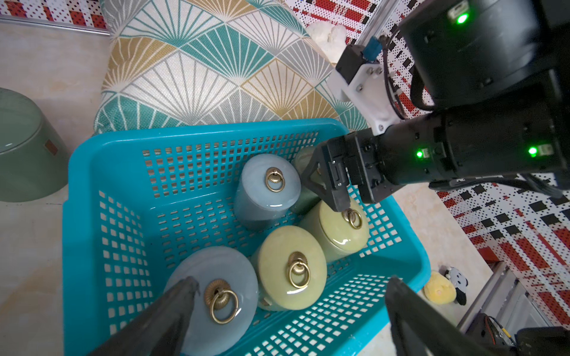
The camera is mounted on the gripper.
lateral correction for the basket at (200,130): Left.
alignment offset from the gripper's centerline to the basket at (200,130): Left 100 mm, up 27 mm.
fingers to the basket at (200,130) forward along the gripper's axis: 167 mm.
